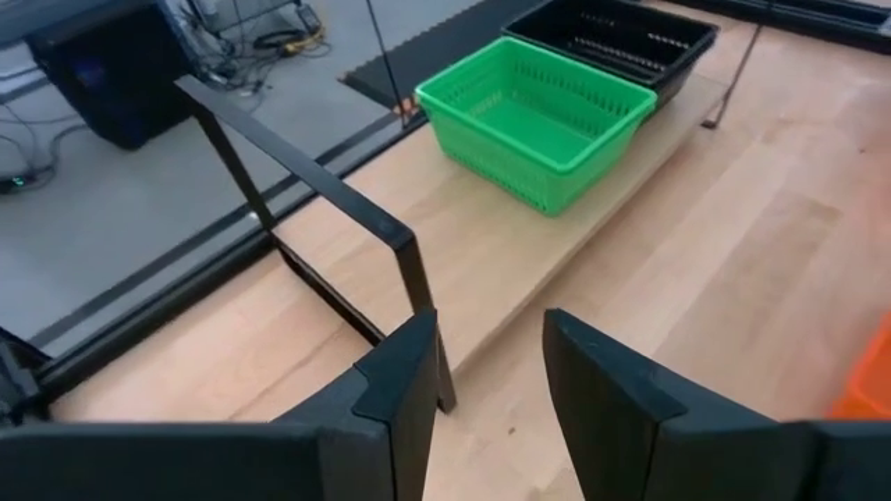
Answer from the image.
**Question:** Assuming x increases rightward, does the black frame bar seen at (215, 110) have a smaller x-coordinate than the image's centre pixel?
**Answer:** Yes

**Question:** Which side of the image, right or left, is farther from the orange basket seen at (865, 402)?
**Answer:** Left

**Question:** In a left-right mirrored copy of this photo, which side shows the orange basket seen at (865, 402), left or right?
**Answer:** Left

